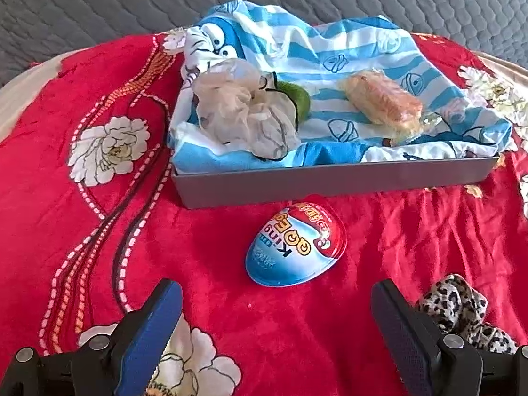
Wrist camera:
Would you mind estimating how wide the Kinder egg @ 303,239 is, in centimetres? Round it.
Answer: 5 centimetres
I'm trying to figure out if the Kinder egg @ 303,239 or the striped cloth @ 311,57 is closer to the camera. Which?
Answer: the Kinder egg
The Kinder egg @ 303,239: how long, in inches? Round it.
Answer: 3 inches
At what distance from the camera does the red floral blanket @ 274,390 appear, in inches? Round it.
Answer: 6 inches
